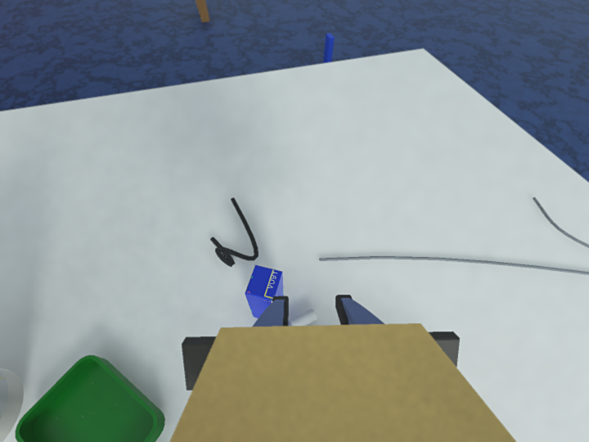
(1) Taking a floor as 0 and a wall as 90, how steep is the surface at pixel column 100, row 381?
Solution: 0 deg
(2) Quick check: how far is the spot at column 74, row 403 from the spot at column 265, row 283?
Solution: 0.18 m
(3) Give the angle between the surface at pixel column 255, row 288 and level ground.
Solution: 0 deg
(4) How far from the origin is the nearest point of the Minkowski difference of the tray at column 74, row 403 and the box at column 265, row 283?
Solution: 0.10 m
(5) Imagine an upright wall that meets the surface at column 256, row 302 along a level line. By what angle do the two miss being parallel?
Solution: 0 deg
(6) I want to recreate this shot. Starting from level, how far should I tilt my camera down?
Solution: 55 deg
